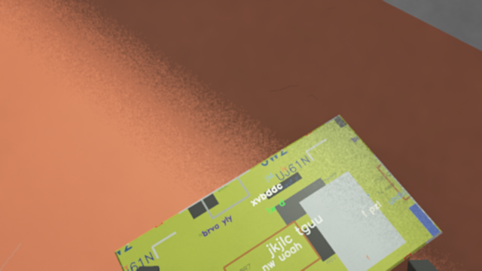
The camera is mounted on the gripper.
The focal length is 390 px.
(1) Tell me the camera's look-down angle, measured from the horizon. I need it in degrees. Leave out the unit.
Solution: 63
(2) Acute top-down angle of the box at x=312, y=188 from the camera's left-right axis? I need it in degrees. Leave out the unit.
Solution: 32
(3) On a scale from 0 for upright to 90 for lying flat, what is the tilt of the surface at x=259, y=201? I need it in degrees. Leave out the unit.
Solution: 90
